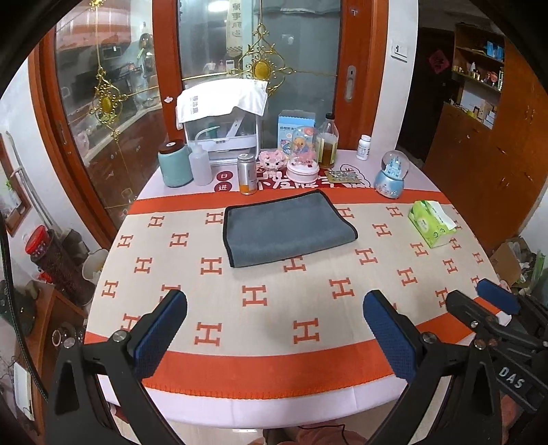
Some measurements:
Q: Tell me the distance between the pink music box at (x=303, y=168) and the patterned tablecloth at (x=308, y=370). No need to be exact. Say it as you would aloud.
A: fifty-four centimetres
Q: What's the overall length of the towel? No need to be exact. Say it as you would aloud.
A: thirty centimetres
